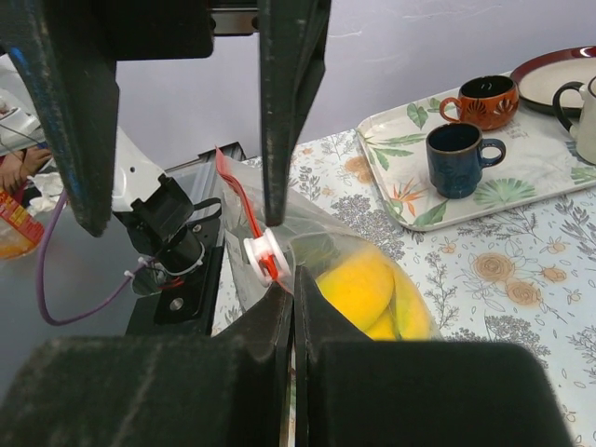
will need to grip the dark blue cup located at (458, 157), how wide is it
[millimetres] 82 mm
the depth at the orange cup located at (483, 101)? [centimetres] 50.8 cm
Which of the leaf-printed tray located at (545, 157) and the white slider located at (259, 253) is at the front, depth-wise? the white slider
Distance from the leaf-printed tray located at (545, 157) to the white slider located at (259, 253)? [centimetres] 49.1 cm
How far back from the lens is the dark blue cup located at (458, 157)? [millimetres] 420 mm
